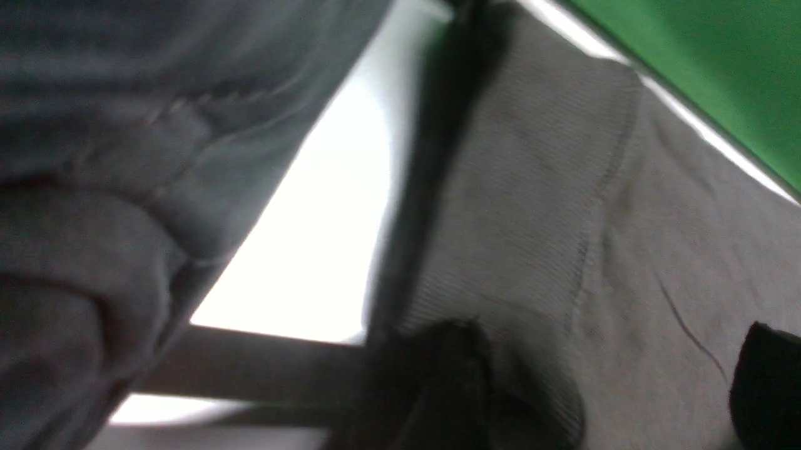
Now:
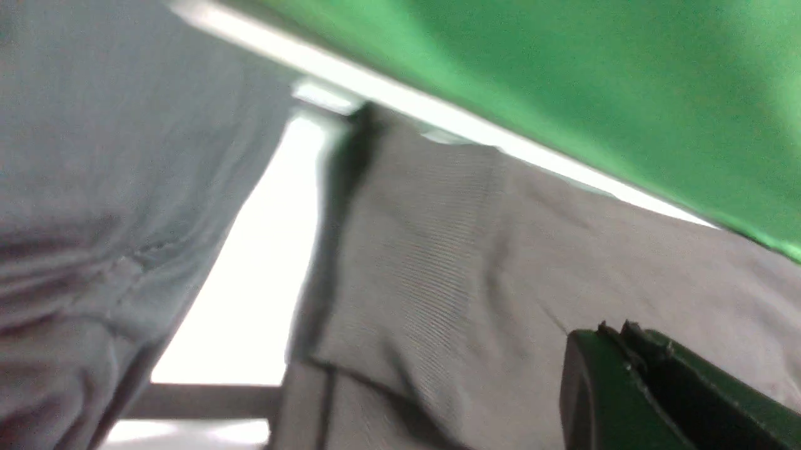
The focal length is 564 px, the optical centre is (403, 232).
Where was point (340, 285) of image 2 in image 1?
[444, 220]
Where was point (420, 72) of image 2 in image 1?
out of view
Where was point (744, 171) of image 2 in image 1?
out of view
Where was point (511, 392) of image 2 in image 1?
[620, 384]
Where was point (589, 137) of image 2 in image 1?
[731, 75]
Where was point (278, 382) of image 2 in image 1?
[350, 346]
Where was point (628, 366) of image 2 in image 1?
on the gripper
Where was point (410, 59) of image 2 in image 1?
out of view
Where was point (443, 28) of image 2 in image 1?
out of view
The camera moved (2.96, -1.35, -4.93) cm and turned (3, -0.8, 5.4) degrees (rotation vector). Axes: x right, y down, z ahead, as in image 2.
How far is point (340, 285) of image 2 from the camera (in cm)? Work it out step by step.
In image 1: (444, 220)
Lens distortion: small
Corrected for the turn = (444, 220) rotated by (-3, 0.8, -5.4) degrees = (452, 245)
Parallax in x = 452 − 340 = 112 px
Pixels from centre = 452 − 403 = 49 px
Depth = (focal length × move right − pixels from centre × move ahead) ÷ parallax = (564 × 2.96 − 49 × (-4.93)) ÷ 112 = (1669.44 − (-241.57)) ÷ 112 = 1911.01 ÷ 112 = 17.1 cm
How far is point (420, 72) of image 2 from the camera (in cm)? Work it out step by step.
In image 1: out of view, so can't triangulate
Estimated depth ≈ 19.5 cm
